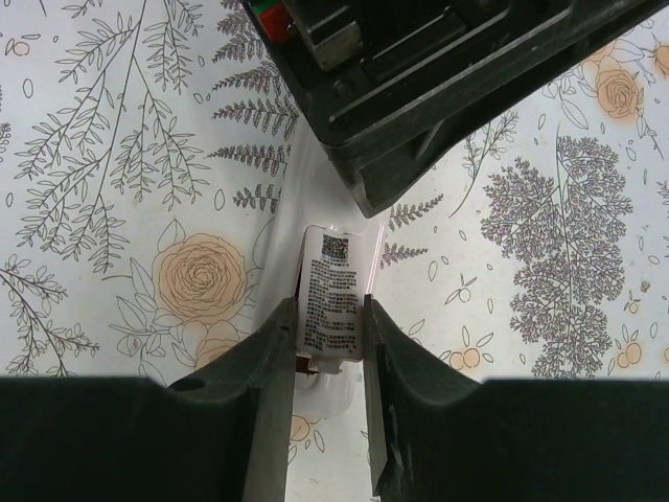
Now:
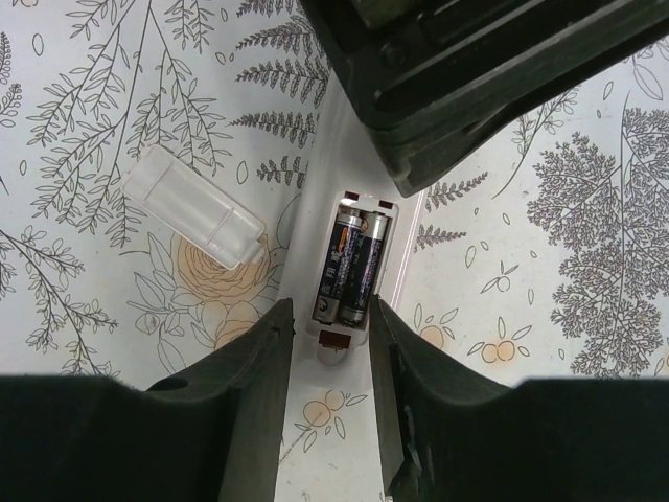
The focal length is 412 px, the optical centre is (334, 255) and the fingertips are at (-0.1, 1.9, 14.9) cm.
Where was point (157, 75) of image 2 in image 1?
[139, 114]
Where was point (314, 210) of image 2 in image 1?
[286, 231]
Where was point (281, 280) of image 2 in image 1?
[257, 299]
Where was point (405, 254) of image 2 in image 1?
[372, 270]
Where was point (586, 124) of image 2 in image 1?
[526, 151]
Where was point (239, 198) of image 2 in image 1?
[217, 223]
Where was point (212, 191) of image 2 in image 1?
[191, 218]
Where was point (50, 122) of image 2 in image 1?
[37, 158]
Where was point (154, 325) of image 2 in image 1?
[135, 347]
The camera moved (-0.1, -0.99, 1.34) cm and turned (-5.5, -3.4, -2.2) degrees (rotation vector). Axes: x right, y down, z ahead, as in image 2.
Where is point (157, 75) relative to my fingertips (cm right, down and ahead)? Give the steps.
Match in image 1: (139, 114)
Lens distortion: small
With the camera's turn undone = (139, 114) rotated by (5.5, 3.4, 2.2) degrees = (168, 65)
Disparity in x = 168 - 157 = 11 px
Pixels from centre = 168 - 334 = -166 px
Depth = (focal length * move right - pixels from centre * move ahead) / disparity = (412 * (-0.1) - (-166) * 1.34) / 11 = (-41.2 - (-222.44)) / 11 = 181.24 / 11 = 16.5 cm
Right of the camera = (x - centre x) * depth / focal length = (157 - 334) * 16.5 / 412 = -7.1 cm
Down from the camera = (y - centre y) * depth / focal length = (75 - 255) * 16.5 / 412 = -7.2 cm
From the fingertips = (right, down, depth) - fingertips = (-7.1, -7.2, 16.5) - (-0.1, 1.9, 14.9) = (-7.0, -9.1, 1.6) cm
Between the fingers? no
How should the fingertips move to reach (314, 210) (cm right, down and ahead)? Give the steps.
Match in image 1: (286, 231)
Lens distortion: small
With the camera's turn undone = (286, 231) rotated by (5.5, 3.4, 2.2) degrees = (312, 190)
Disparity in y = 190 - 210 = -20 px
Pixels from centre = 190 - 255 = -65 px
Depth = (focal length * move down - pixels from centre * move ahead) / disparity = (412 * (-0.99) - (-65) * 1.34) / (-20) = (-407.88 - (-87.1)) / (-20) = -320.78 / (-20) = 16.0 cm
Right of the camera = (x - centre x) * depth / focal length = (314 - 334) * 16.0 / 412 = -0.8 cm
Down from the camera = (y - centre y) * depth / focal length = (210 - 255) * 16.0 / 412 = -1.7 cm
From the fingertips = (right, down, depth) - fingertips = (-0.8, -1.7, 16.0) - (-0.1, 1.9, 14.9) = (-0.7, -3.6, 1.1) cm
Between the fingers? no
